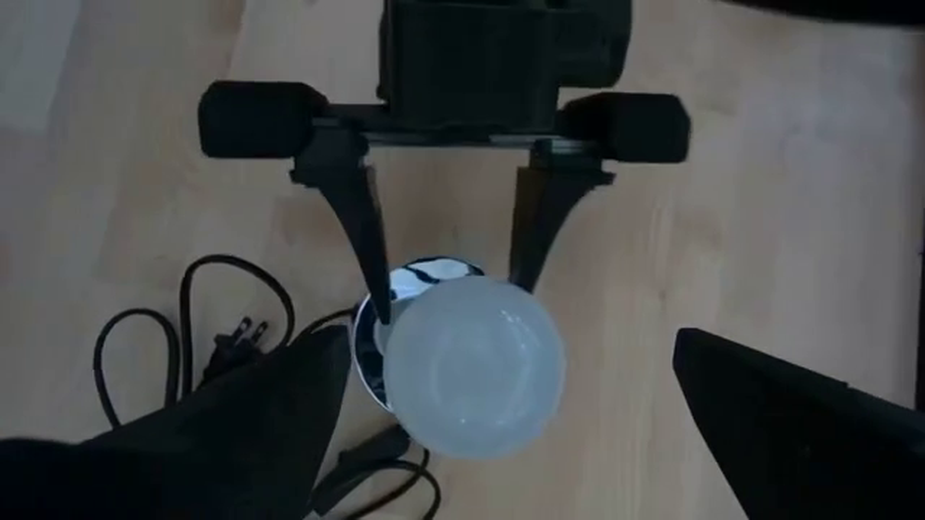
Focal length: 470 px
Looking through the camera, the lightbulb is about 14.1 cm away.
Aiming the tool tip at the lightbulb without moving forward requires 0.9 cm left and 1.8 cm down.
